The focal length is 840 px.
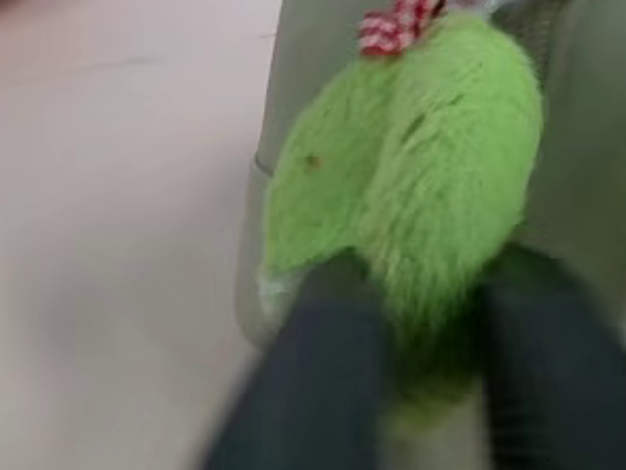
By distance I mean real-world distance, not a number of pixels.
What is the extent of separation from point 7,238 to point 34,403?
50mm

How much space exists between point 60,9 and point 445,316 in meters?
0.277

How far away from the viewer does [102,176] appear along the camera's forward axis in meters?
0.249

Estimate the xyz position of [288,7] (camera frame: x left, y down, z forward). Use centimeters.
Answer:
(0.5, -4.5, 16.5)

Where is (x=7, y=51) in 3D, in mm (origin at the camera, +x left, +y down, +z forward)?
(106, -64, 292)

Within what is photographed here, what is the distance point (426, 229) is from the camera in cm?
8.5

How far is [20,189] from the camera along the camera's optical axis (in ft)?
0.781

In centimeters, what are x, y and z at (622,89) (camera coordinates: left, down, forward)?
(-4.2, -2.0, 11.2)

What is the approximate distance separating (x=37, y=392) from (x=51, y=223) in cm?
5.2

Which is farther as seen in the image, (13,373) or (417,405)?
(13,373)

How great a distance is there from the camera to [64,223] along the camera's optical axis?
23.0 centimetres

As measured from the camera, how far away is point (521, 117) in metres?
0.091

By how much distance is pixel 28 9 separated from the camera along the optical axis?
1.040ft

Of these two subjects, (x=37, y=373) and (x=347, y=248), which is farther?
(x=37, y=373)

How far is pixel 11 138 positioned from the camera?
254 mm

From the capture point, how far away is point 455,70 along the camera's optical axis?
0.303 ft

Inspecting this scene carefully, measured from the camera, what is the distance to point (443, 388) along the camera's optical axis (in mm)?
87

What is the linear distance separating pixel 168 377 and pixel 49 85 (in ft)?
0.410

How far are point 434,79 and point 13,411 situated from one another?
0.141 metres

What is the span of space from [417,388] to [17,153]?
0.194 m
